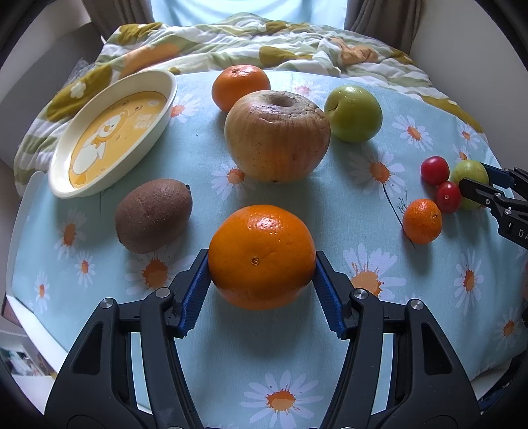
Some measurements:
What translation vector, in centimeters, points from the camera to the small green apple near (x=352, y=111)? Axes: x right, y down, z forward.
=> (7.3, -7.4, 14.2)
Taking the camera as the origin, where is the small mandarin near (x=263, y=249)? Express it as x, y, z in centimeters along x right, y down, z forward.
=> (0.0, 2.1, 9.0)
